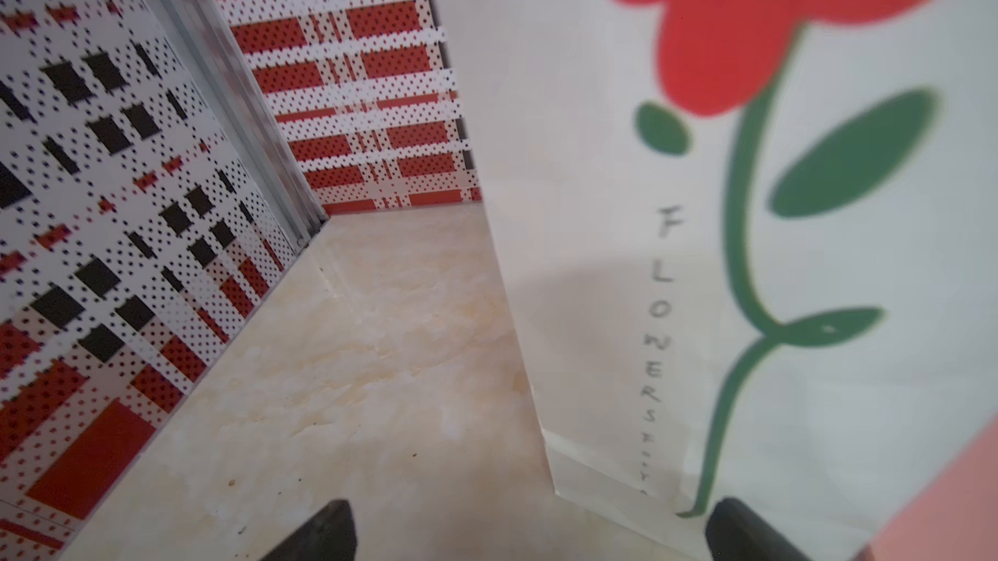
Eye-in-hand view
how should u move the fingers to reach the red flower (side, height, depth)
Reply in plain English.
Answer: To get to the red flower: 0.026 metres right, 0.097 metres up and 0.003 metres back.
